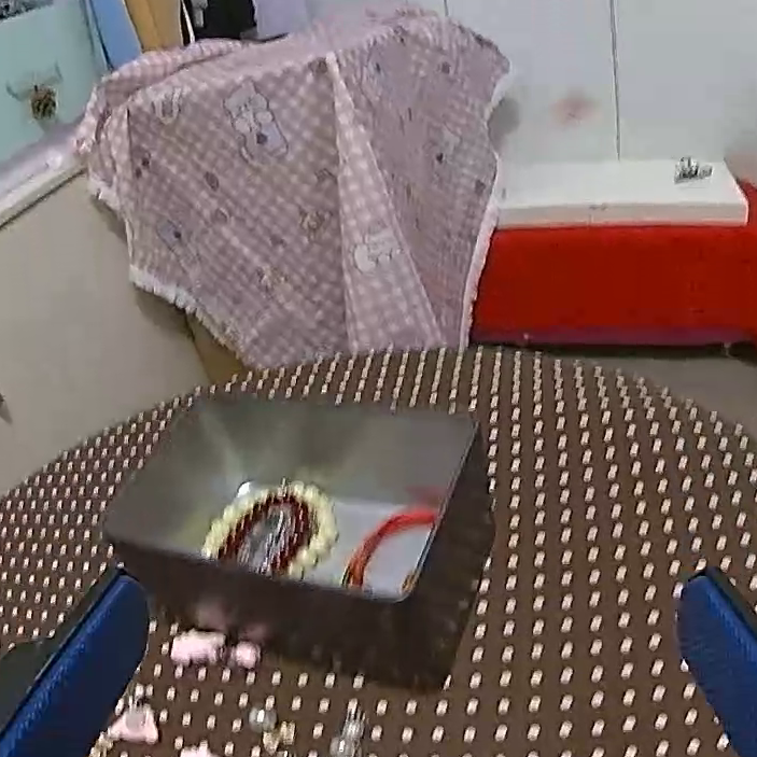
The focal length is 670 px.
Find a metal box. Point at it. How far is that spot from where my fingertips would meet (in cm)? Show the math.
Where the fingertips would meet: pixel (415, 575), depth ~ 12.9 cm
Metal box: pixel (379, 462), depth ~ 30.5 cm
Ahead = object depth - fingertip depth = 30.5 - 12.9 = 17.6 cm
Right of the fingertips ~ -1.5 cm
Down from the fingertips ~ -0.4 cm
Total distance = sqrt(ahead**2 + right**2 + down**2) = sqrt(17.6**2 + (-1.5)**2 + (-0.4)**2) = 17.7 cm
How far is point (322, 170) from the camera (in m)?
0.96
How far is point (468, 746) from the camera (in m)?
0.22
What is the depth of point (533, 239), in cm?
136.6
